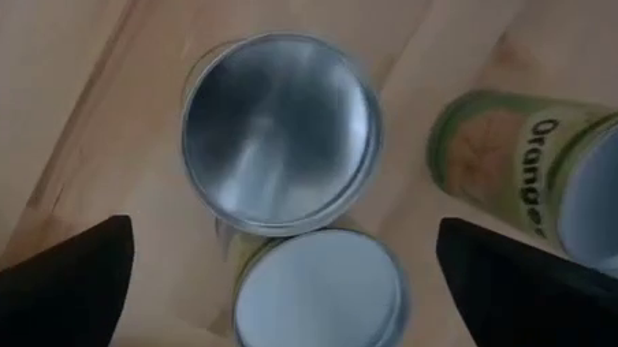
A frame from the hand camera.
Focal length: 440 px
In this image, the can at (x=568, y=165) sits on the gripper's right.
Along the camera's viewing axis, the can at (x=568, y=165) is 17 cm out.
